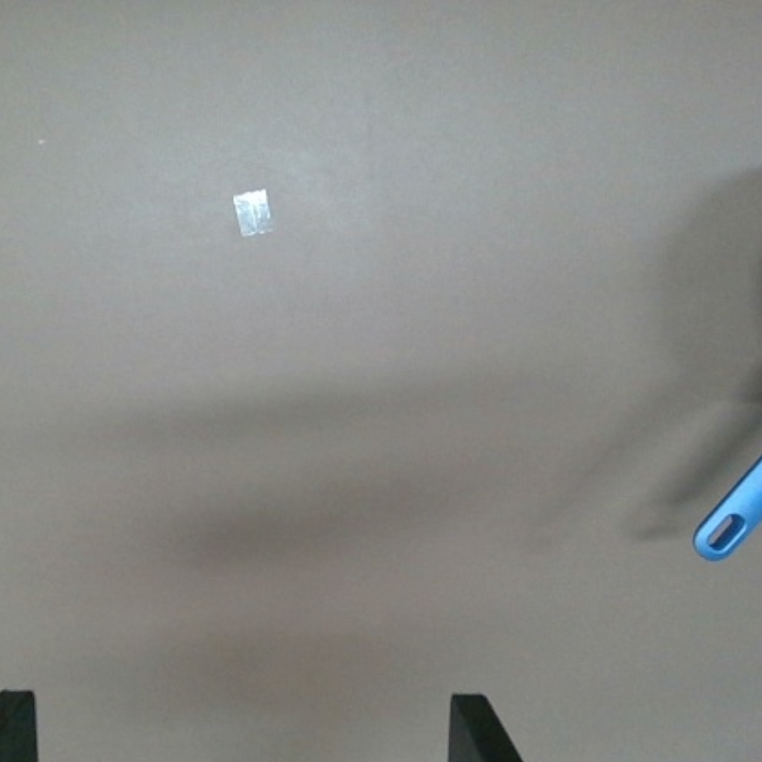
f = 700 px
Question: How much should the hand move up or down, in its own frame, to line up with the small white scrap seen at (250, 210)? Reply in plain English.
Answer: For the arm to point straight at the small white scrap seen at (250, 210), its up/down shift in the tool frame is 202mm up.

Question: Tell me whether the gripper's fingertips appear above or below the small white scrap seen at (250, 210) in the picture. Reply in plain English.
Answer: The gripper's fingertips appear below the small white scrap seen at (250, 210) in the picture.

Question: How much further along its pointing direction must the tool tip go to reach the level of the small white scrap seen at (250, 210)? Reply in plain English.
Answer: The fingertips would come level with the small white scrap seen at (250, 210) after a forward move of 373mm.

